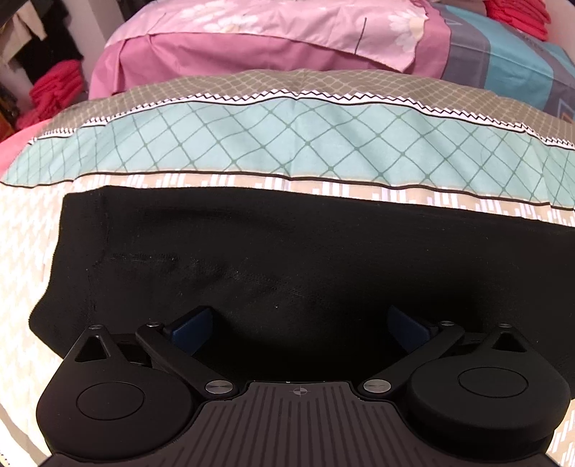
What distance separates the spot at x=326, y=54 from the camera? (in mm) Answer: Roughly 532 millimeters
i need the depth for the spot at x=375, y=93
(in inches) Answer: Roughly 8.2 inches
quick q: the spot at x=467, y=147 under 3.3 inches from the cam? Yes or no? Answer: No
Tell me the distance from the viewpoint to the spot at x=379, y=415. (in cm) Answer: Roughly 5.1 centimeters
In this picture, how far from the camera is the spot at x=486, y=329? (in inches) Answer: Roughly 5.0 inches
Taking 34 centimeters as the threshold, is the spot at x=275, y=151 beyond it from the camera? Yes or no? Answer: No
